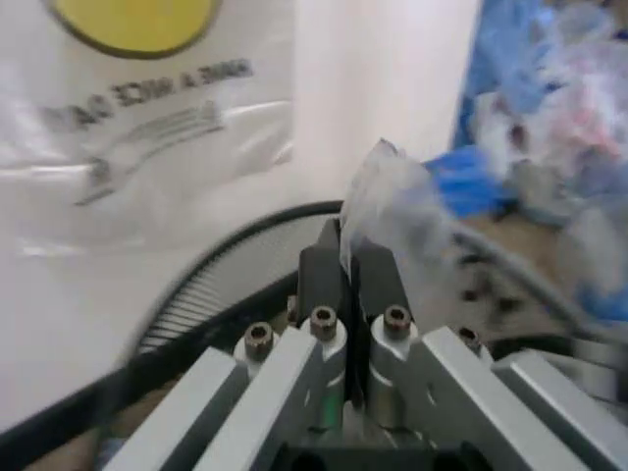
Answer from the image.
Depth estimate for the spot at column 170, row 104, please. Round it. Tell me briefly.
Around 0.30 m.
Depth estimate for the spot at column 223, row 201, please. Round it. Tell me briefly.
Around 0.40 m.
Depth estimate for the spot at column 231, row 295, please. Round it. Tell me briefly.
Around 0.46 m.
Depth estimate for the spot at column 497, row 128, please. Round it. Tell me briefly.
Around 0.68 m.
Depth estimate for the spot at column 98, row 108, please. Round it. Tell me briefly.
Around 0.25 m.
